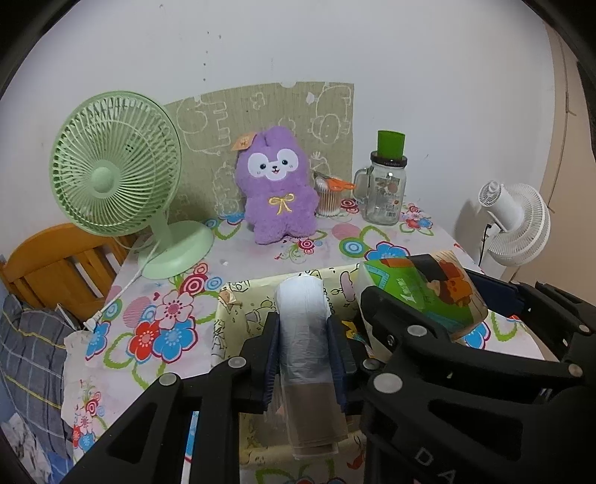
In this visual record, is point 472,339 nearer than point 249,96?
Yes

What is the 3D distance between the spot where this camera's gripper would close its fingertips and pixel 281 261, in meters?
0.256

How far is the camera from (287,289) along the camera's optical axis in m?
0.126

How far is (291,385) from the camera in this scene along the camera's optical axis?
0.093 m

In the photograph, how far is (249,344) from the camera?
92 mm

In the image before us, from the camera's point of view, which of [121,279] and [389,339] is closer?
[389,339]

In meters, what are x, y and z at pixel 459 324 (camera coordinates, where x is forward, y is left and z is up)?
(0.095, -0.083, -0.033)

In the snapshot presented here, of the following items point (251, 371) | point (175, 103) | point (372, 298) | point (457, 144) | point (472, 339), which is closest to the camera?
point (251, 371)

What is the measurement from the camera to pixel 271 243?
1.379 ft

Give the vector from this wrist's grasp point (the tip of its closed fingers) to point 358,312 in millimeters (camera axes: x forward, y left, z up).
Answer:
(121, -67, -25)

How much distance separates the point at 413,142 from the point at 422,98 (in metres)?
0.125

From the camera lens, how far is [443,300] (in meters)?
0.103

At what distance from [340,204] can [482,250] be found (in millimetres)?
508

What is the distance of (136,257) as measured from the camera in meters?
0.412

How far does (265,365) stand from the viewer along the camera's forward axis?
7.8 cm

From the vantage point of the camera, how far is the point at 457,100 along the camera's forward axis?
0.400m

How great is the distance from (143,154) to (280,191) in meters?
0.232

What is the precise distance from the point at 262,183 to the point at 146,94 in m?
0.331

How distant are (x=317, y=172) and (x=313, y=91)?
0.606 ft

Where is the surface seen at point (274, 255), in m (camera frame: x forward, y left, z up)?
(0.394, 0.045, 0.009)

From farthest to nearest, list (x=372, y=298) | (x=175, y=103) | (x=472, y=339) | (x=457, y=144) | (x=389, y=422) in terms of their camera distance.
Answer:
(x=457, y=144) > (x=175, y=103) > (x=472, y=339) > (x=372, y=298) > (x=389, y=422)

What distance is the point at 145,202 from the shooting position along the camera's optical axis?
251 mm

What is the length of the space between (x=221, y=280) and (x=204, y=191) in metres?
0.235

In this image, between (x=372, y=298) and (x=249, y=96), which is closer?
(x=372, y=298)

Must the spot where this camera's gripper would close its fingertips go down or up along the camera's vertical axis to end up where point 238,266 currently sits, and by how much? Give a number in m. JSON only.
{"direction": "up", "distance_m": 0.025}

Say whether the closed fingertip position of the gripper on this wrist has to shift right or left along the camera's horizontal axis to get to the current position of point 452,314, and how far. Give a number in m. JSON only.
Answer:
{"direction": "right", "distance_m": 0.079}

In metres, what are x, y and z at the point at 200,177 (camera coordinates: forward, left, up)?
(0.444, 0.219, 0.181)
